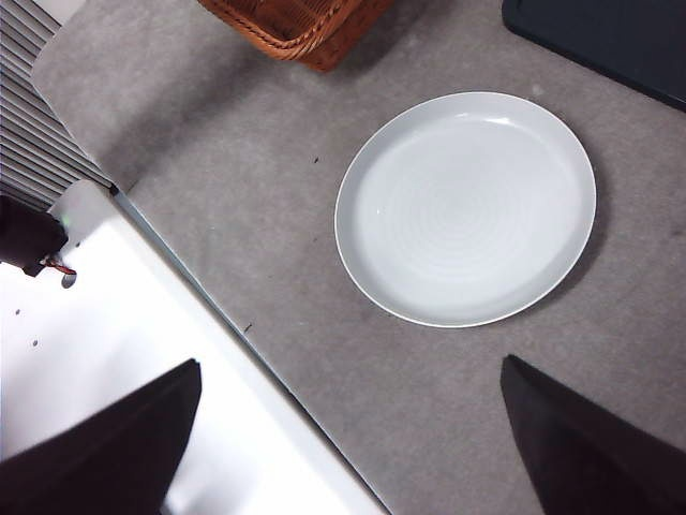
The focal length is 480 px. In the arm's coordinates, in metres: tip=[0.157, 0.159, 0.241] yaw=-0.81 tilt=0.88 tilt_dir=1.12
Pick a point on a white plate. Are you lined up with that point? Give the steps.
White plate: at (465, 204)
Where the gripper would land if lowered vertically: (485, 438)
Error right in the image: about 0.005 m (as if seen from straight overhead; perspective puts the point's pixel left of the landing spot)
Error up in the image: about 0.164 m
Image right, in the arm's axes = (cos(yaw), sin(yaw)) = (cos(-0.81), sin(-0.81)) = (0.689, -0.724)
Image up, in the arm's axes = (-sin(yaw), cos(yaw)) = (0.724, 0.689)
Move = error right * image right + error up * image up = 0.005 * (0.689, -0.724) + 0.164 * (0.724, 0.689) = (0.122, 0.109) m
Goal = tip + move = (0.157, 0.159) + (0.122, 0.109) = (0.279, 0.268) m
Distance to move = sqrt(0.122^2 + 0.109^2) = 0.164 m
Lined up (within 0.02 m)? 0.164 >= 0.02, so no
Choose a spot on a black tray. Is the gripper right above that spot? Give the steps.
Black tray: at (632, 40)
Where the gripper would land if lowered vertically: (485, 438)
Error right in the image: about 0.138 m
Error up in the image: about 0.270 m
Image right, in the arm's axes = (cos(yaw), sin(yaw)) = (cos(-0.81), sin(-0.81)) = (0.689, -0.724)
Image up, in the arm's axes = (-sin(yaw), cos(yaw)) = (0.724, 0.689)
Move = error right * image right + error up * image up = 0.138 * (0.689, -0.724) + 0.270 * (0.724, 0.689) = (0.291, 0.086) m
Goal = tip + move = (0.157, 0.159) + (0.291, 0.086) = (0.448, 0.245) m
Distance to move = sqrt(0.291^2 + 0.086^2) = 0.303 m
Lined up (within 0.02 m)? 0.303 >= 0.02, so no
